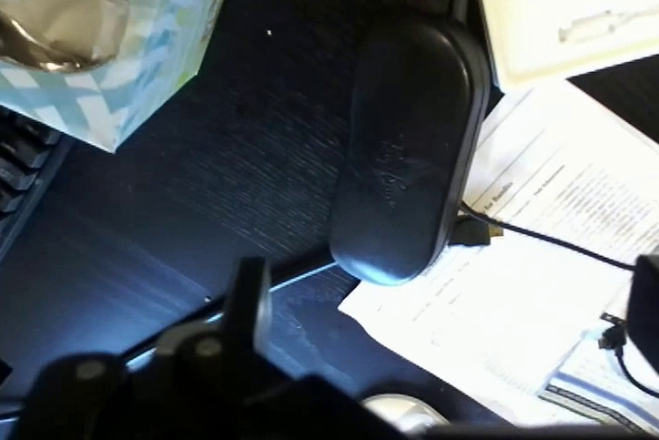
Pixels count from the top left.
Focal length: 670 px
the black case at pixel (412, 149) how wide The black case at pixel (412, 149): about 7.2 cm.
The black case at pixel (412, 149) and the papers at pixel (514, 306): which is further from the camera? The papers, by depth.
